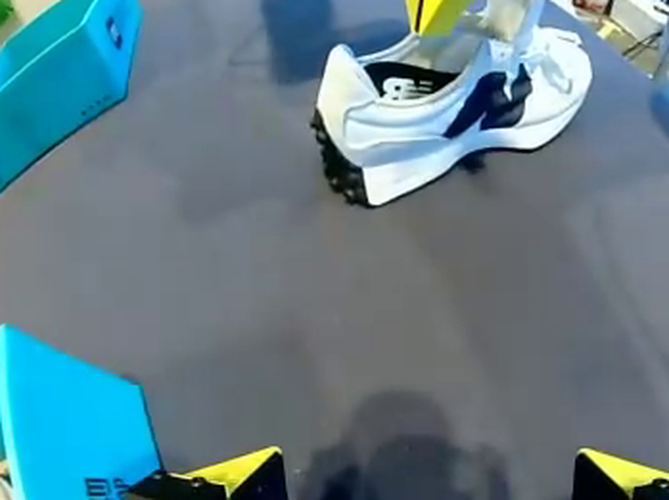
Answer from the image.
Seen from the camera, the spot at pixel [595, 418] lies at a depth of 8.5in.
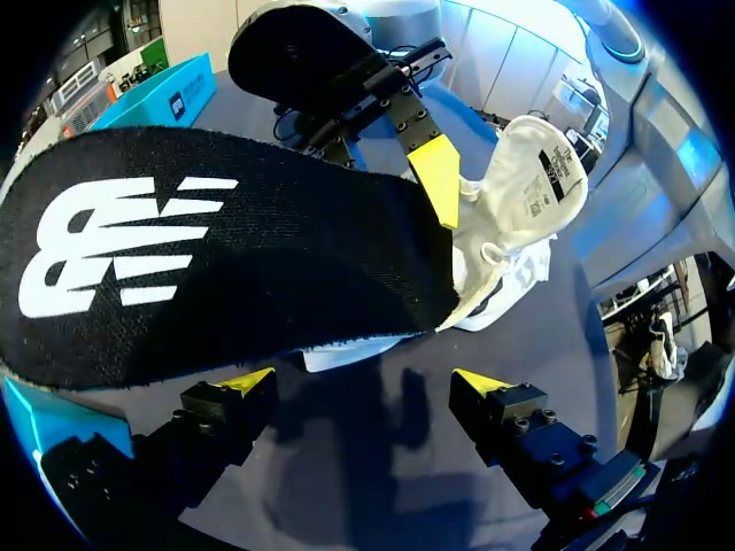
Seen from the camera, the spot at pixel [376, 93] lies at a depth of 4.0in.
